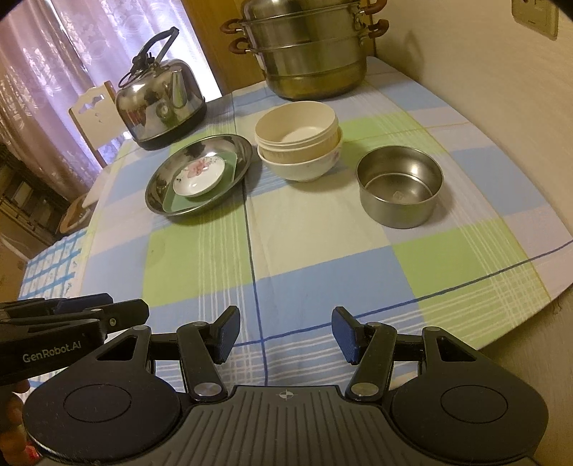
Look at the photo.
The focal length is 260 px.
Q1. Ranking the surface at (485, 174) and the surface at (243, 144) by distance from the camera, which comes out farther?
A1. the surface at (243, 144)

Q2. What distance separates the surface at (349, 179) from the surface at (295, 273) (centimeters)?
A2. ~16.9 cm

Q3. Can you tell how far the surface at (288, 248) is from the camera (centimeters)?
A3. ~33.9 cm

